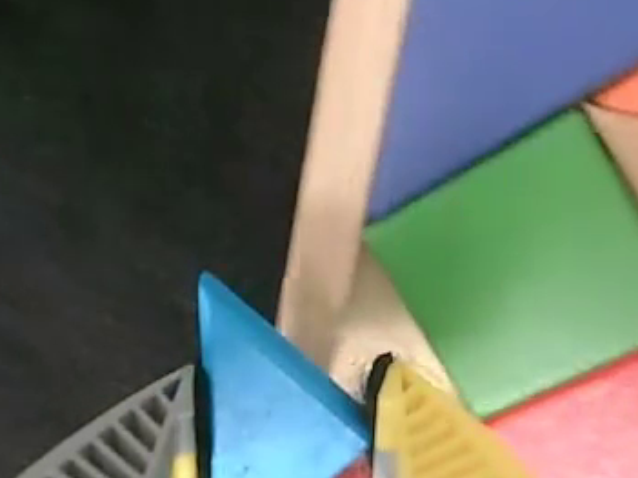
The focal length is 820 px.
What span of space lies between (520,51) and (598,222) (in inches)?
1.08

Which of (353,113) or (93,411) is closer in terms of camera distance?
(353,113)

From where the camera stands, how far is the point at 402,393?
0.119m

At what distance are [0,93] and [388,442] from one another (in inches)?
3.39

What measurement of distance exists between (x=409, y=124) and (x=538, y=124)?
0.018m

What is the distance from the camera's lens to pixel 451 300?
0.131 m

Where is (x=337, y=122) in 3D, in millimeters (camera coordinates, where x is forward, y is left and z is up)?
(127, -3, 18)

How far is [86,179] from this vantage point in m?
0.140

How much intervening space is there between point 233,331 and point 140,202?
35 millimetres

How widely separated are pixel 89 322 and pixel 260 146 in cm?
4.6

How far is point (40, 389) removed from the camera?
0.153 metres

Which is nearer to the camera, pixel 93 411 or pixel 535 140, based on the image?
pixel 535 140

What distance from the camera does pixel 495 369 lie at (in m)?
0.133

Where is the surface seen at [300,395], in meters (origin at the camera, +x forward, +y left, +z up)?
(0.118, 0.003, -0.022)

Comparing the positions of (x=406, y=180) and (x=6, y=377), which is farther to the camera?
(x=6, y=377)

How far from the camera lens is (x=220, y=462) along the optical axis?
0.121 metres

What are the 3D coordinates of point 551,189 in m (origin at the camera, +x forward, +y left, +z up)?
(0.124, -0.034, 0.007)

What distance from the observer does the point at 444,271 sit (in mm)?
130

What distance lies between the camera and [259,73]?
0.427 feet

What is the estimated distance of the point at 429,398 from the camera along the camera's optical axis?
0.118 meters

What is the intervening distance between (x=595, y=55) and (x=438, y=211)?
30 millimetres
